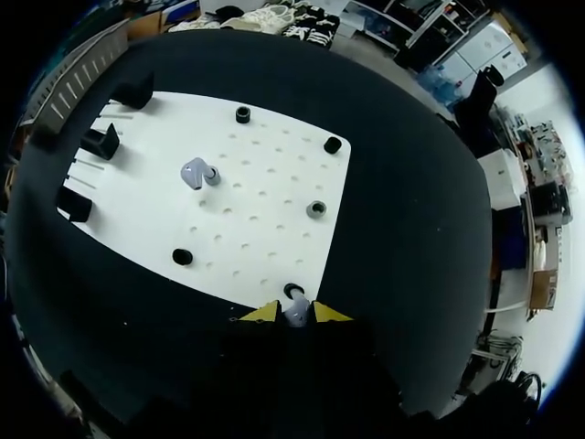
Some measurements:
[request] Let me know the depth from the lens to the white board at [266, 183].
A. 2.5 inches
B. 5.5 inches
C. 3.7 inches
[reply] B.
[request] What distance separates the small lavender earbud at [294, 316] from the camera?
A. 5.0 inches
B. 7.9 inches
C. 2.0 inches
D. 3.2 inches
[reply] D.
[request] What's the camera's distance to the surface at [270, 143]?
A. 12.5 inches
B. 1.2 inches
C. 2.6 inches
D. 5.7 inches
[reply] D.
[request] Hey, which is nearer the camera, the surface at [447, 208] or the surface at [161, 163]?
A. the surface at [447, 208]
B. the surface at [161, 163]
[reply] B.
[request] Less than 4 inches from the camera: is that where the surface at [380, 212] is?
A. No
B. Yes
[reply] A.
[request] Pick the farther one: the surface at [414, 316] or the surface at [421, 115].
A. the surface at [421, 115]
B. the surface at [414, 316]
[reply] A.
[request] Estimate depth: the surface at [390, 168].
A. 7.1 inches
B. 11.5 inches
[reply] A.
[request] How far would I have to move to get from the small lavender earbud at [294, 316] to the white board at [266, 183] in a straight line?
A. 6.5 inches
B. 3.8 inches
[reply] B.
